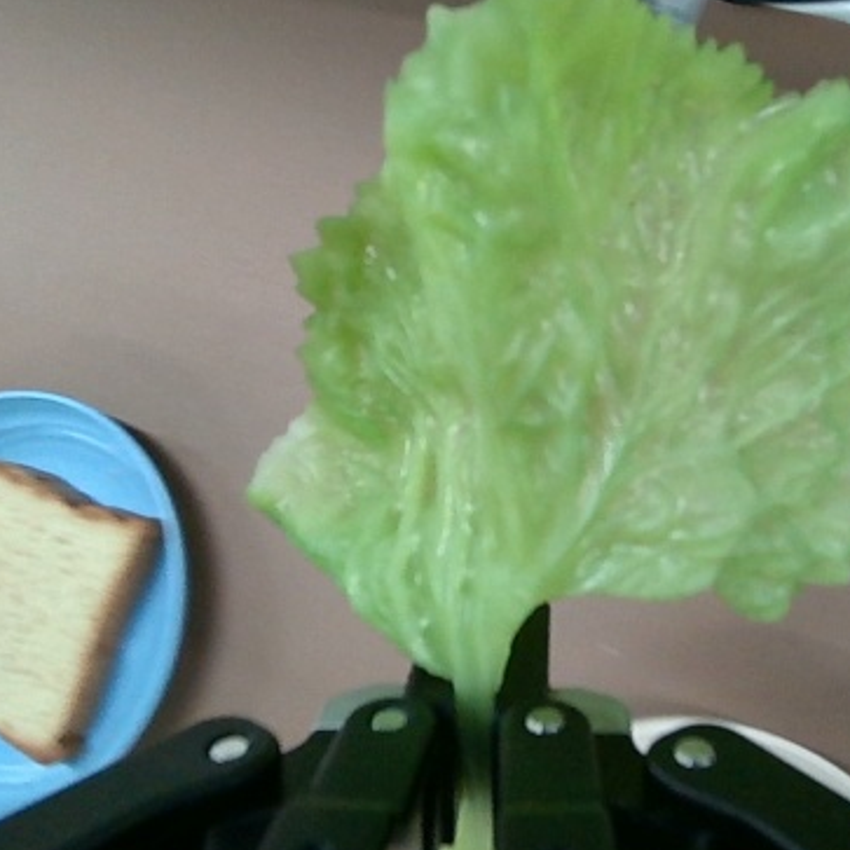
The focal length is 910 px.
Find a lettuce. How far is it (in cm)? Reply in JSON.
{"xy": [628, 352], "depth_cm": 13.0}
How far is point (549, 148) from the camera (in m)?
0.127
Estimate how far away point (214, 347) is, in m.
0.449
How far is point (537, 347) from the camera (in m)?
0.130
